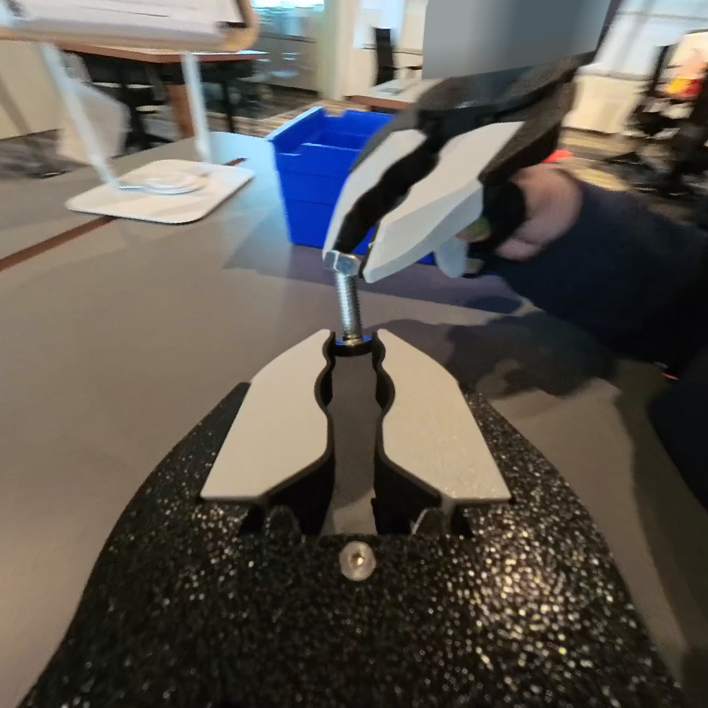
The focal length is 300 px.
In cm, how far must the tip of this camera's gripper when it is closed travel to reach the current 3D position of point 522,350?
18.0

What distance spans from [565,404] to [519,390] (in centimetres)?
3.2

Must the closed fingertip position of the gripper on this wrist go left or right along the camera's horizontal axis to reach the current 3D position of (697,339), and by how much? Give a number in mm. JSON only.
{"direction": "right", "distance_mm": 253}

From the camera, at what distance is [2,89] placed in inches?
93.35

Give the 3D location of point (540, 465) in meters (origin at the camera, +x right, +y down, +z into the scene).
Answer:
(0.044, 0.026, 0.070)

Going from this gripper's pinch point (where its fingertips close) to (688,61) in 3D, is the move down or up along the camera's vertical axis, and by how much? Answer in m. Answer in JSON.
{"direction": "up", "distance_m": 2.903}

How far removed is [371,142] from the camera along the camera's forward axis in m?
0.166

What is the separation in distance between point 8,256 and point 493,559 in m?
0.450

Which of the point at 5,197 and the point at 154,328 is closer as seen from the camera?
the point at 154,328

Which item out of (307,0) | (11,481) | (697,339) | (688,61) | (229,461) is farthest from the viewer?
(307,0)

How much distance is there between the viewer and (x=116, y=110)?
1922 mm

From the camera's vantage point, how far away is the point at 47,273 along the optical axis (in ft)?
0.904

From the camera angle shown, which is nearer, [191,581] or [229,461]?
[191,581]

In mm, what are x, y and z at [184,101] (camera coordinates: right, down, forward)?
(-1532, -2274, 2680)

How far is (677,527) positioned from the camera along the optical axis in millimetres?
162

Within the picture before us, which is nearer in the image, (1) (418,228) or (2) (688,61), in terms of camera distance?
(1) (418,228)

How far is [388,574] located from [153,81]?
3305 millimetres

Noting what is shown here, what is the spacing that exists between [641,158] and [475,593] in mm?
5084

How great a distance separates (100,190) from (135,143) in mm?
2578

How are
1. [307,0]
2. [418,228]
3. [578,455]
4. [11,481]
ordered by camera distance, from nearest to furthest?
[418,228] → [11,481] → [578,455] → [307,0]

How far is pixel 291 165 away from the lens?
0.279m

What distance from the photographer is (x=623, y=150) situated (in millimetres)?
3972

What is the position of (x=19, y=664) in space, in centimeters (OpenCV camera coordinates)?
(-12.6, 11.7, 11.1)

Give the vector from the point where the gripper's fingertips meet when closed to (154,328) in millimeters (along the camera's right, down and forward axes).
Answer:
(-160, -11, 94)

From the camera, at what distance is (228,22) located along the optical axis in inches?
14.47

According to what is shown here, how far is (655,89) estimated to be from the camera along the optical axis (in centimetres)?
310.3

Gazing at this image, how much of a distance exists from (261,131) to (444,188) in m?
4.297
